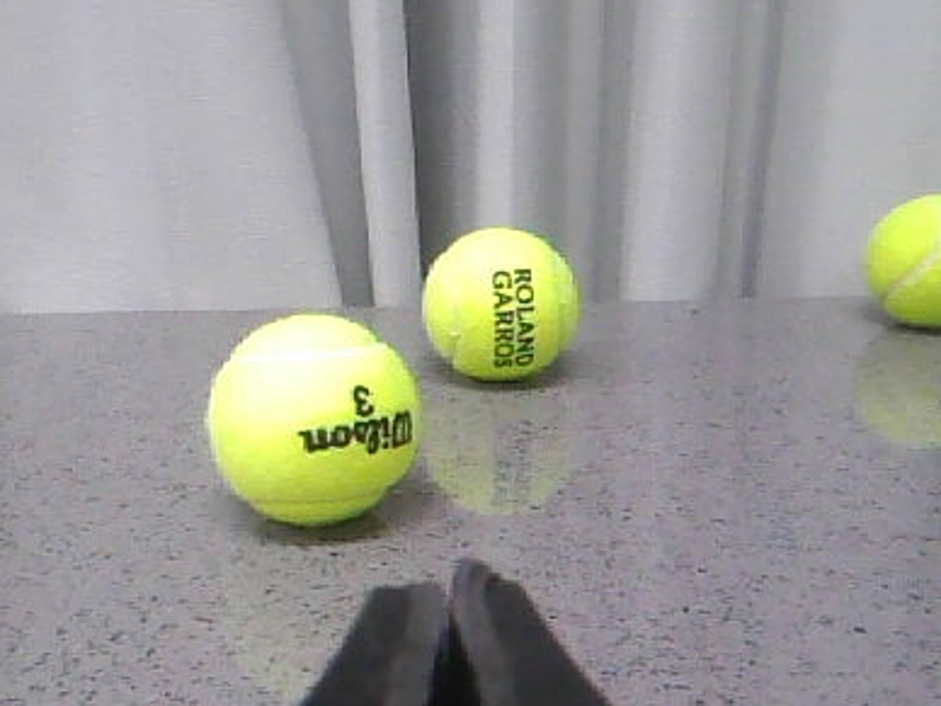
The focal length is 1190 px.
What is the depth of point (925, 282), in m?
0.58
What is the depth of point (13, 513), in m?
0.41
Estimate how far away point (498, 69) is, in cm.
63.4
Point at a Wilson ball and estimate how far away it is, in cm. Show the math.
Location: (314, 401)
Edges: (245, 502), (379, 338)
Size in the image = √((379 - 245)² + (502 - 338)²) = 212 px
Physical size ≈ 6.7 cm
Distance from the camera = focal length × physical size / size in the image = 1190 × 6.7 / 212 = 37.6 cm
